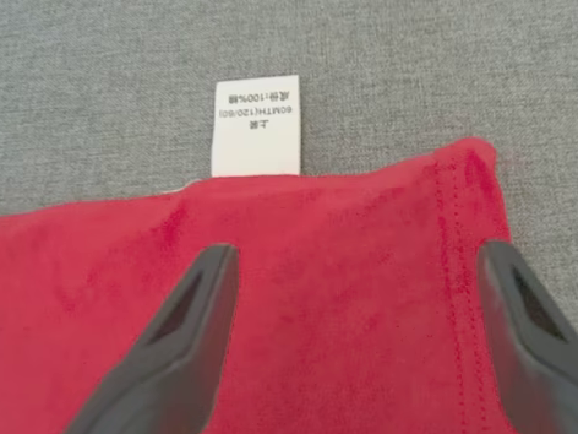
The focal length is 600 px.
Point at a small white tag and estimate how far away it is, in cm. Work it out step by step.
Location: (254, 103)
Opposite edges: (214, 125), (299, 125)
Size in the image = 299 - 214 = 85 px
True size: about 2.6 cm
Depth = focal length * true size / size in the image = 600 * 2.6 / 85 = 18.4 cm
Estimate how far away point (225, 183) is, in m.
0.17
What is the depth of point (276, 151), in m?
0.17
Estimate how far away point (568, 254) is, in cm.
16.0
